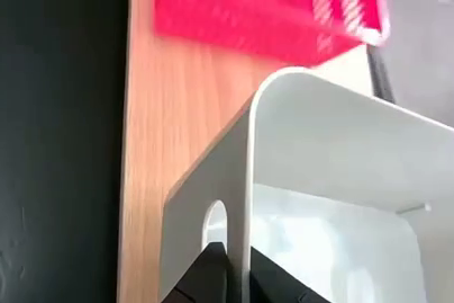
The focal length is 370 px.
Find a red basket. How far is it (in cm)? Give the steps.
Position in the image: (300, 32)
Edge pixels: (159, 32), (388, 32)
Apparent size = 388 − 159 = 229 px
Physical size ≈ 16.1 cm
Depth = focal length × physical size / apparent size = 370 × 16.1 / 229 = 26.0 cm
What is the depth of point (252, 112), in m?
0.105
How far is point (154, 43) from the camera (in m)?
0.246
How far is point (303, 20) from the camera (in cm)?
24.1
